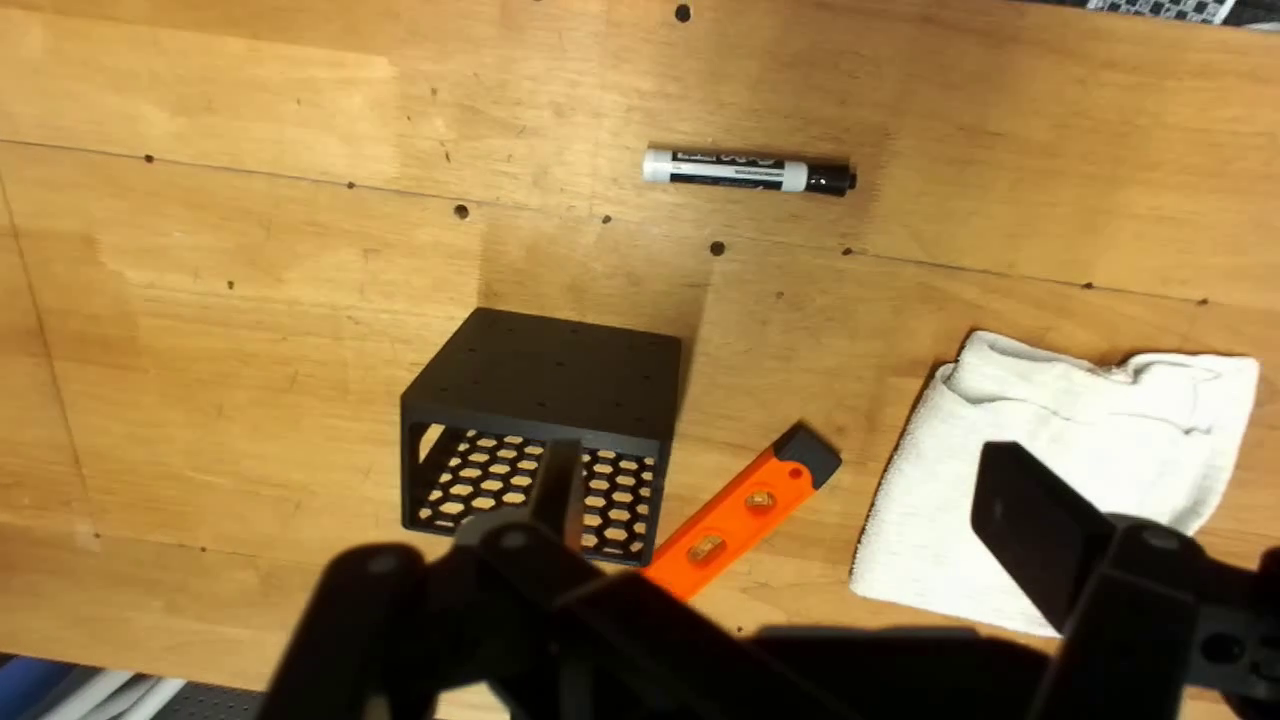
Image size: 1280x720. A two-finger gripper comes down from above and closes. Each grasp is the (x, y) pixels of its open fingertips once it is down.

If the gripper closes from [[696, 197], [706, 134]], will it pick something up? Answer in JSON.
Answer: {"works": true}

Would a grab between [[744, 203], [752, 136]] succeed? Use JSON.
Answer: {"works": true}

